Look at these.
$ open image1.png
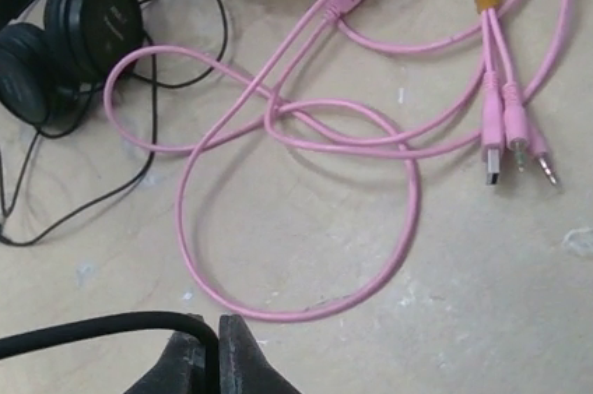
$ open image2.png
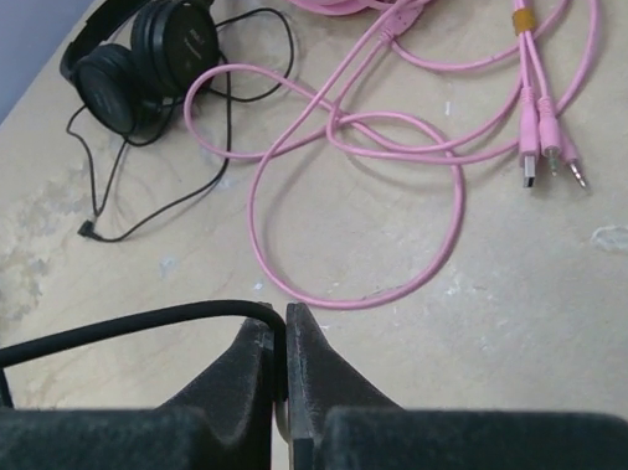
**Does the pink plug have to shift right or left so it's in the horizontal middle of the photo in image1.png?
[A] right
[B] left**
[B]

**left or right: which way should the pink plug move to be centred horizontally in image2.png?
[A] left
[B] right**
[A]

